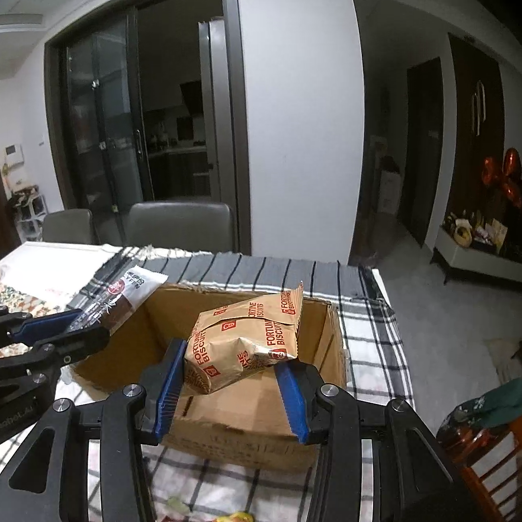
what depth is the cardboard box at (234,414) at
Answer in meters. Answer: Roughly 0.290 meters from the viewpoint.
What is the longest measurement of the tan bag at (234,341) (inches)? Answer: Approximately 2.0 inches.
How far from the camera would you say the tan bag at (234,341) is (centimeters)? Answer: The depth is 9.7 centimeters.
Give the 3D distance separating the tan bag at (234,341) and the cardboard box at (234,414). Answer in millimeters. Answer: They're about 246 millimeters apart.
